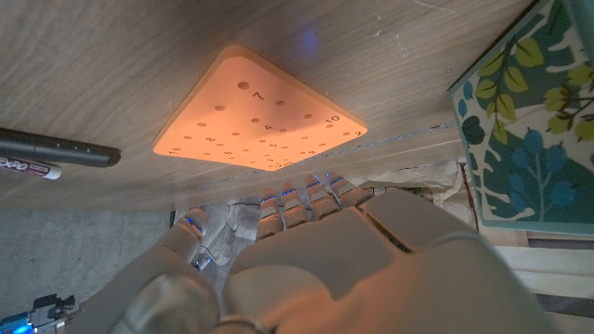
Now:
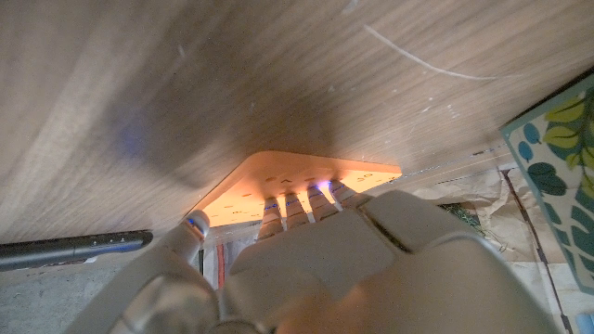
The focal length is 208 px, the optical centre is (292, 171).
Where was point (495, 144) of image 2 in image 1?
[448, 117]
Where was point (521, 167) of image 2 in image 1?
[458, 124]
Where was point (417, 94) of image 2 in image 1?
[366, 6]
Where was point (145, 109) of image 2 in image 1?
out of view
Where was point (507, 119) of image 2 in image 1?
[453, 78]
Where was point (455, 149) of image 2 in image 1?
[412, 111]
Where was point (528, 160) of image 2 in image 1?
[463, 116]
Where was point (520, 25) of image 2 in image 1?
out of view
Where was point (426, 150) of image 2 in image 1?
[385, 102]
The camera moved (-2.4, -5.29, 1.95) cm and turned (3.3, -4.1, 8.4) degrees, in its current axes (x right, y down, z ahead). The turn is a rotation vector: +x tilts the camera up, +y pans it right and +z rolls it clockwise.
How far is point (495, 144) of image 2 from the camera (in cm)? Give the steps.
Match in image 1: (448, 117)
Lens distortion: small
Without the rotation = (448, 117) rotated by (-3.3, 4.1, -8.4) degrees = (460, 103)
Parallax in y = 103 - 144 = -41 px
Pixels from centre = 103 - 171 = -68 px
Depth = (focal length * move down - pixels from centre * move ahead) / parallax = (208 * (-5.29) - (-68) * 1.95) / (-41) = (-1100.32 - (-132.6)) / (-41) = -967.72 / (-41) = 23.6 cm
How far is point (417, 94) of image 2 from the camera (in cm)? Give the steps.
Match in image 1: (366, 6)
Lens distortion: small, but non-square pixels can throw off triangulation
Depth by eye ~ 10.6 cm
